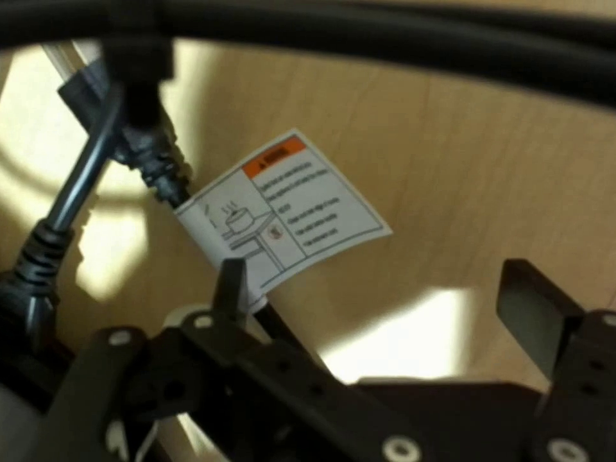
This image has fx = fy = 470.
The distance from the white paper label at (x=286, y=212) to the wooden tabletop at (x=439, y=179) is 5.7 cm.
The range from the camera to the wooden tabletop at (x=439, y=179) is 17.0 cm.
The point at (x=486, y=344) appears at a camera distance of 18.5 cm.
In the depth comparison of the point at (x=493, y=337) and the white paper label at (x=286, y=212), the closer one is the white paper label at (x=286, y=212).
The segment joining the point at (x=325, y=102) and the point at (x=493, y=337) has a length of 11.0 cm.
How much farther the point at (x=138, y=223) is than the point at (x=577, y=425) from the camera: 9.7 cm.
